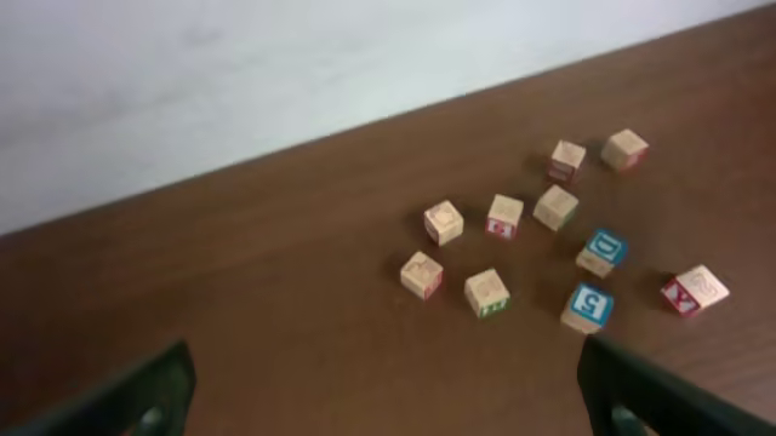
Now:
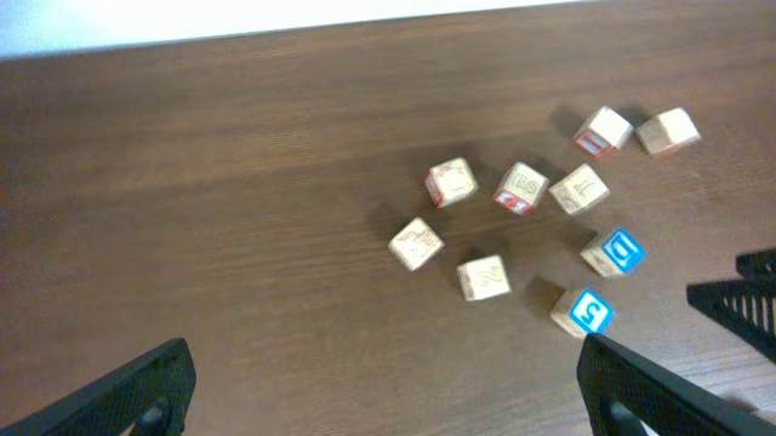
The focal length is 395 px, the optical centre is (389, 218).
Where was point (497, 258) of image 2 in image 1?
[493, 271]
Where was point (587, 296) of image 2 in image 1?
[583, 290]
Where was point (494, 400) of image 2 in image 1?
[521, 405]
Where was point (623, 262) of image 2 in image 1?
[610, 256]
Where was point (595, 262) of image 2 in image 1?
[587, 263]
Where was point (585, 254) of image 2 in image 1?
[578, 261]
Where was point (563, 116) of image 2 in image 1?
[531, 158]
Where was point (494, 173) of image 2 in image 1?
[481, 213]
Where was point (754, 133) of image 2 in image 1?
[709, 137]
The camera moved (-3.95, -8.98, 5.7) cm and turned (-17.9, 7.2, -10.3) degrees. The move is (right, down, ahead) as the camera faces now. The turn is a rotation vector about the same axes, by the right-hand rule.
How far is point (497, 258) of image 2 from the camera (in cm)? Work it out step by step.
In image 1: (493, 271)
Lens distortion: small
With the camera's turn undone = (493, 271) rotated by (17.9, -7.2, 10.3) degrees = (442, 160)
Parallax in y = 160 - 258 = -98 px
Pixels from centre = 160 - 218 = -58 px
Depth = (focal length * move down - pixels from centre * move ahead) / parallax = (395 * (-8.98) - (-58) * 5.7) / (-98) = (-3547.1 - (-330.6)) / (-98) = -3216.5 / (-98) = 32.8 cm
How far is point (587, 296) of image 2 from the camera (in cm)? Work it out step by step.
In image 1: (583, 290)
Lens distortion: small
With the camera's turn undone = (583, 290) rotated by (17.9, -7.2, 10.3) degrees = (518, 193)
Parallax in y = 193 - 296 = -103 px
Pixels from centre = 193 - 218 = -25 px
Depth = (focal length * move down - pixels from centre * move ahead) / parallax = (395 * (-8.98) - (-25) * 5.7) / (-103) = (-3547.1 - (-142.5)) / (-103) = -3404.6 / (-103) = 33.1 cm
